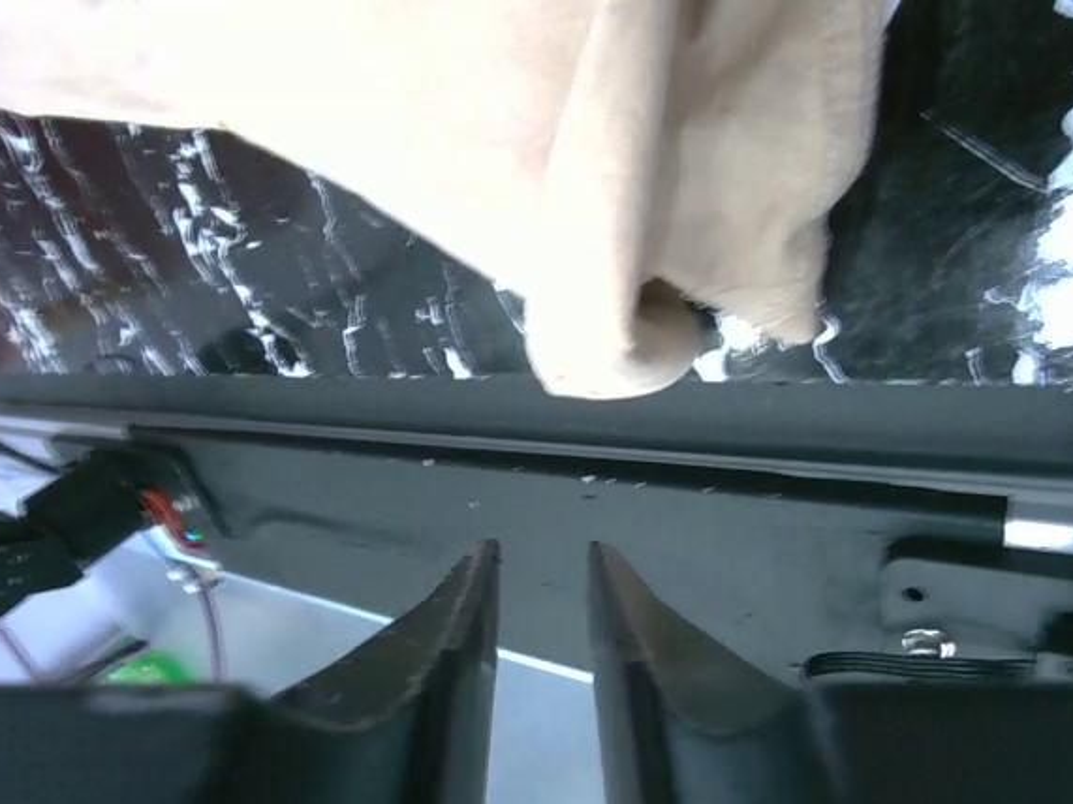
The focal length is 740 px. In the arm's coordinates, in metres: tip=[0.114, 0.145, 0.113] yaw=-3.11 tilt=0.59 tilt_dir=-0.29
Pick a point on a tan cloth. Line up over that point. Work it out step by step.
Tan cloth: pixel (589, 149)
Where the gripper would land: (695, 372)
Error right in the image ≈ -0.014 m
Error up in the image ≈ 0.066 m
Image right, in the arm's axes = (cos(yaw), sin(yaw)) = (cos(-3.11), sin(-3.11)) = (-1.000, -0.032)
Image up, in the arm's axes = (-sin(yaw), cos(yaw)) = (0.032, -1.000)
Move = error right × image right + error up × image up = -0.014 × (-1.000, -0.032) + 0.066 × (0.032, -1.000) = (0.016, -0.066) m
Goal = tip + move = (0.114, 0.145) + (0.016, -0.066) = (0.130, 0.079) m
Distance to move = √(0.016² + (-0.066)²) = 0.068 m
Lined up before moving (within 0.02 m)? 0.068 ≥ 0.02, so no
